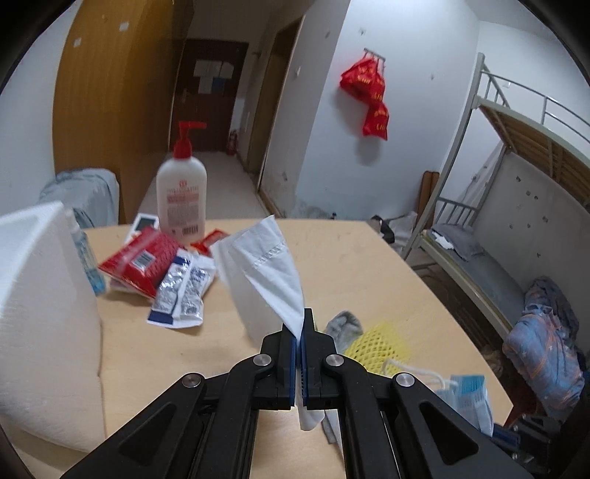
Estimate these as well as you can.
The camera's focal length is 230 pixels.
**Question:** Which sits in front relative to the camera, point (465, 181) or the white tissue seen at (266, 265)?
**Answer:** the white tissue seen at (266, 265)

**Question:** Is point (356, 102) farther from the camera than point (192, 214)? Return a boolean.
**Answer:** true

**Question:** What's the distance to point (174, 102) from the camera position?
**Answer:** approximately 2.63 m

